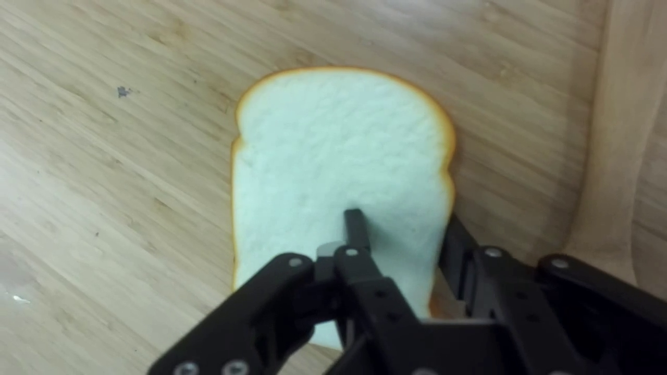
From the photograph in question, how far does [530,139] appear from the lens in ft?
0.498

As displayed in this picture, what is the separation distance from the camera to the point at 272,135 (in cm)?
16.9

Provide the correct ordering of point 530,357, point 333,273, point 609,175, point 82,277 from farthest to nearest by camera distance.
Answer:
point 82,277 → point 609,175 → point 333,273 → point 530,357

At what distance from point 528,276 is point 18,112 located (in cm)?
31.6

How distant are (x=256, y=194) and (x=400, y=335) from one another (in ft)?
0.373

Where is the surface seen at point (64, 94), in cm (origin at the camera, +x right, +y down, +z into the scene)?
(-16.6, -5.9, 23.7)

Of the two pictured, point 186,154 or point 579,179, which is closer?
point 579,179

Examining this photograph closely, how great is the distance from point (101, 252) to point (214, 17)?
0.608 feet

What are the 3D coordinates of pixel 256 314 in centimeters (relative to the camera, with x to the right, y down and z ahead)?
(-1.9, 3.1, 9.5)

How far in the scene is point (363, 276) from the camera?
10.8cm

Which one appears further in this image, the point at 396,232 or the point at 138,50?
the point at 138,50

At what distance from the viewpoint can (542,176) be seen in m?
0.154

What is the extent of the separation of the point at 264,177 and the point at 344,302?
3.38 inches

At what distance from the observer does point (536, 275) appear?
0.121m

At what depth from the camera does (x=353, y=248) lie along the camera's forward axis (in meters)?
0.129

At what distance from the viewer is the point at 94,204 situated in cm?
25.7

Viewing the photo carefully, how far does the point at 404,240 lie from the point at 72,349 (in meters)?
0.314

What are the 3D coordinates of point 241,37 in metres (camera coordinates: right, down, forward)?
(-0.044, -0.073, 0.184)

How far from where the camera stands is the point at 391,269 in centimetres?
16.7

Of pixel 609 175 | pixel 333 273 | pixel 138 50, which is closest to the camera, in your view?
pixel 333 273

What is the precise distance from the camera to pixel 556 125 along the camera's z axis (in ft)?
0.483

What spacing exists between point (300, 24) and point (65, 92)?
0.166m

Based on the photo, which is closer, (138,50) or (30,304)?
(138,50)
